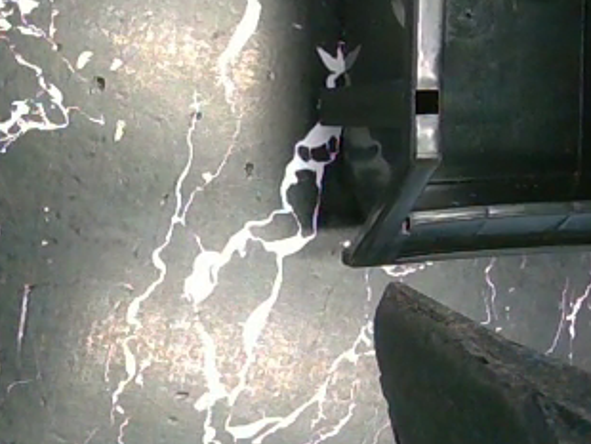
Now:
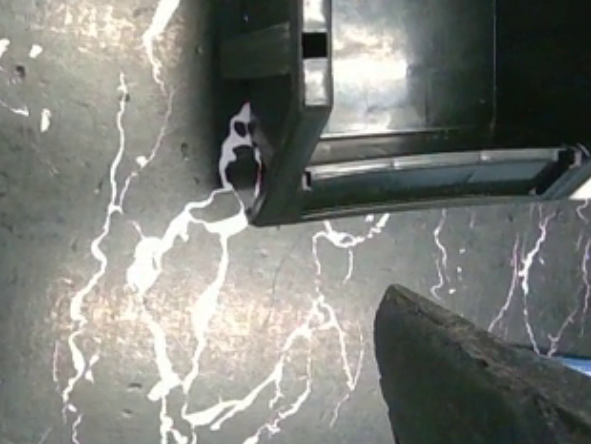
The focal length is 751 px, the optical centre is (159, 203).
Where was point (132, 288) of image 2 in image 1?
[188, 298]
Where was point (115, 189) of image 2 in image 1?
[180, 202]
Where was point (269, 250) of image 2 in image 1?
[322, 273]
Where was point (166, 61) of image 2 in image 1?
[239, 84]
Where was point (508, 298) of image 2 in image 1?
[554, 341]
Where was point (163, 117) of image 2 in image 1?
[231, 136]
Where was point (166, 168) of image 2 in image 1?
[230, 186]
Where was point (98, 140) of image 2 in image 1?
[167, 153]
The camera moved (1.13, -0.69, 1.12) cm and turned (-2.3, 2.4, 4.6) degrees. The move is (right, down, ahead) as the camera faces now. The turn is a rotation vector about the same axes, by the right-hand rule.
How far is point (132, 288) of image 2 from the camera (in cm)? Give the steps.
In image 1: (188, 298)
Lens distortion: small
With the camera's turn undone = (188, 298) rotated by (2.3, -2.4, -4.6) degrees = (163, 266)
Parallax in x = 163 − 132 = 31 px
Pixels from centre = 163 − 159 = 4 px
Depth = (focal length × move right − pixels from centre × move ahead) ÷ parallax = (751 × 1.13 − 4 × 1.12) ÷ 31 = (848.63 − 4.48) ÷ 31 = 844.15 ÷ 31 = 27.2 cm
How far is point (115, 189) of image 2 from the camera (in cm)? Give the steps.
In image 1: (180, 202)
Lens distortion: small
With the camera's turn undone = (180, 202) rotated by (2.3, -2.4, -4.6) degrees = (147, 171)
Parallax in x = 147 − 115 = 32 px
Pixels from centre = 147 − 159 = -12 px
Depth = (focal length × move right − pixels from centre × move ahead) ÷ parallax = (751 × 1.13 − (-12) × 1.12) ÷ 32 = (848.63 − (-13.44)) ÷ 32 = 862.07 ÷ 32 = 26.9 cm
